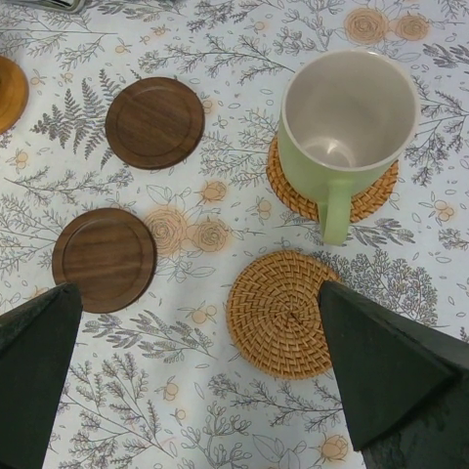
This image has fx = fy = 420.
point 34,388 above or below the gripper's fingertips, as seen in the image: below
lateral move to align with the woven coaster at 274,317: 5.7 cm to the right
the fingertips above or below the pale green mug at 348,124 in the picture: below
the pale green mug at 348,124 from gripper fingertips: 22.7 cm
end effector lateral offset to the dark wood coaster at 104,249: 8.2 cm to the left
